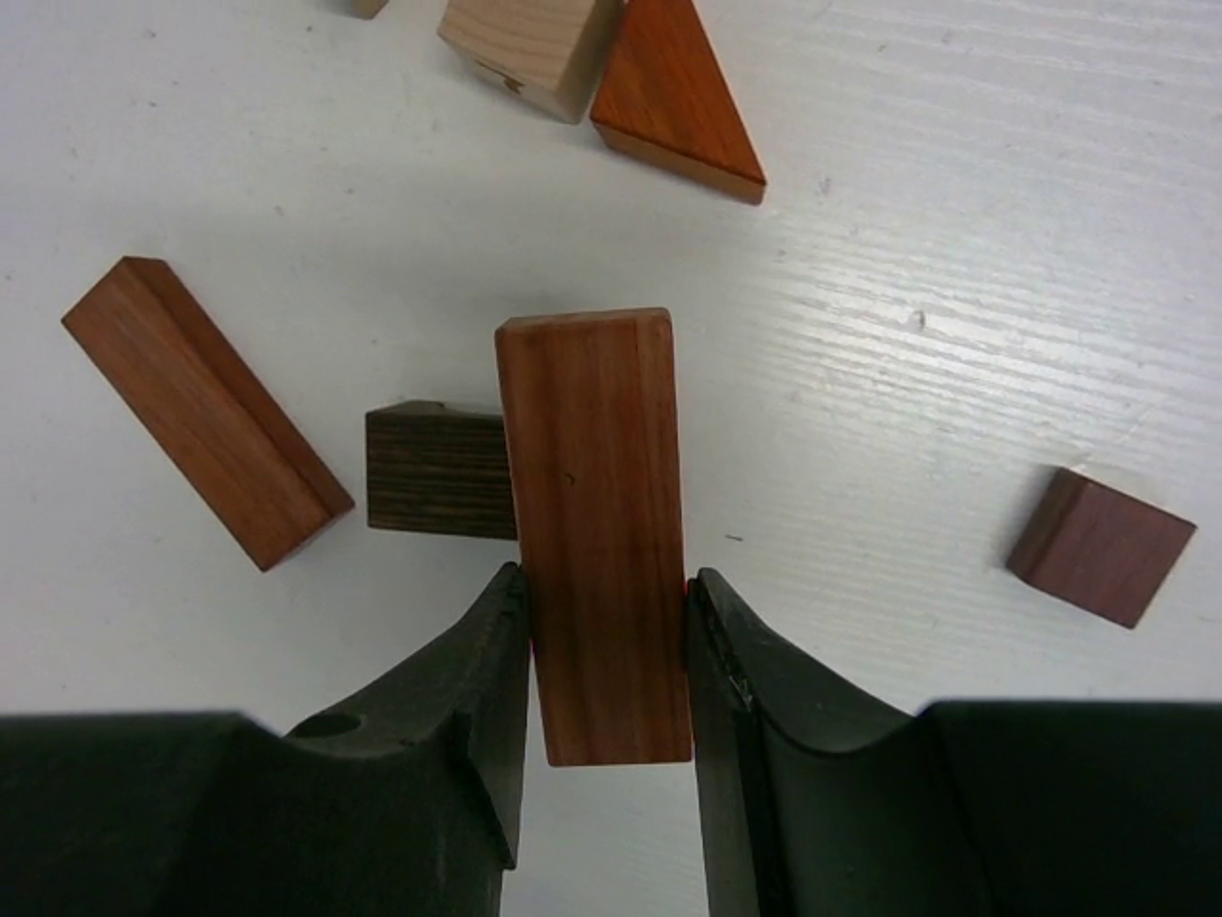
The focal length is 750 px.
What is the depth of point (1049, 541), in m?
0.182
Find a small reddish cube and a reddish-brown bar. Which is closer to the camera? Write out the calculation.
Small reddish cube: pixel (1102, 549), depth ≈ 17.8 cm
Reddish-brown bar: pixel (592, 516), depth ≈ 13.1 cm
Depths: 13.1 < 17.8
Closer: reddish-brown bar
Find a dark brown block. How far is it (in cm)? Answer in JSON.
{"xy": [440, 469], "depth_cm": 18.0}
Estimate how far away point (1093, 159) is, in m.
0.175
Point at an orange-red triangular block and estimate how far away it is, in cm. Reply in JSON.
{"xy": [678, 96], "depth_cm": 15.8}
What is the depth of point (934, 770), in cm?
3.8
